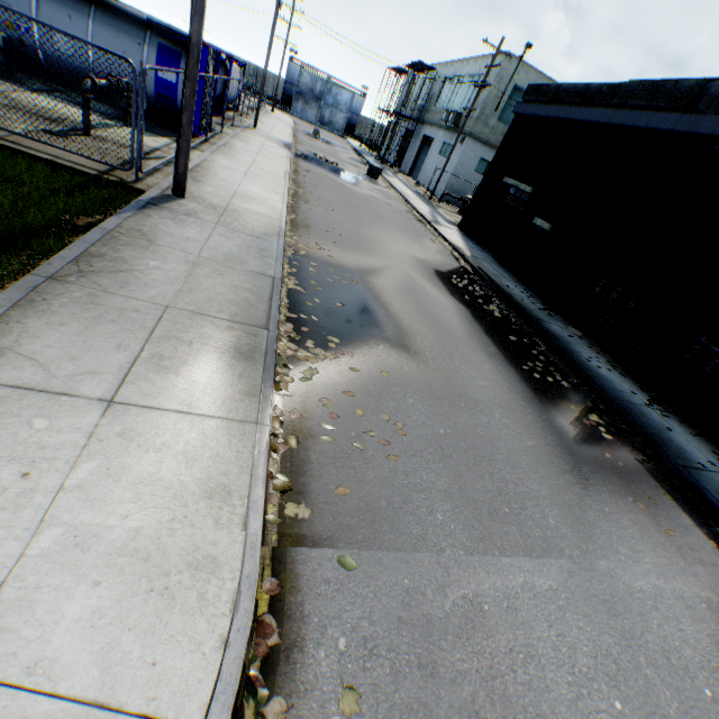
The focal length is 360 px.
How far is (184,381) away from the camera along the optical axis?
3896mm

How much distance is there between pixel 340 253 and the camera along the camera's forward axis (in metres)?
10.0

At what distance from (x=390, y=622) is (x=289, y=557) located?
97 cm

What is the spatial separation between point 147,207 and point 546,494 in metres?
8.66

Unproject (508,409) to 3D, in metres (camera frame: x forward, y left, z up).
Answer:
(6.48, -2.68, -0.90)

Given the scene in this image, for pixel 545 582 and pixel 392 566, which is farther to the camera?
pixel 545 582

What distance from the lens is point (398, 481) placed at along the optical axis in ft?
13.6

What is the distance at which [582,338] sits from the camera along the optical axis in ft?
37.9

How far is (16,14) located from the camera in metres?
6.28

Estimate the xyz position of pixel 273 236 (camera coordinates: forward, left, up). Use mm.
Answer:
(8492, 2030, 2906)

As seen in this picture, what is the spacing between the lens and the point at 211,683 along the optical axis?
2117mm

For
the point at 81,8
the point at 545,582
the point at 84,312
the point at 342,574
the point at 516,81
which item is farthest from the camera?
the point at 516,81

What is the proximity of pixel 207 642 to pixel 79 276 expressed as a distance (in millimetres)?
4564

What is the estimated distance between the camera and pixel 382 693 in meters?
2.54

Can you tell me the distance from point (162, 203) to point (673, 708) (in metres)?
10.4

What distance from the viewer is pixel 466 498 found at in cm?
435

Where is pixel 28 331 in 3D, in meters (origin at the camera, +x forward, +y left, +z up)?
(3.65, 3.36, 0.28)

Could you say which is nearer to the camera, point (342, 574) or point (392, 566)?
point (342, 574)

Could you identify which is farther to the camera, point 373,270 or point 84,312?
point 373,270

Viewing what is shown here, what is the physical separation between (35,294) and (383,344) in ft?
16.1

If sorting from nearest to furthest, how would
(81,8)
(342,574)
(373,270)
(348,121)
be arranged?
(342,574)
(373,270)
(81,8)
(348,121)

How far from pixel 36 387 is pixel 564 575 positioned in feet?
18.4

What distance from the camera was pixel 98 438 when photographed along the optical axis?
304 centimetres
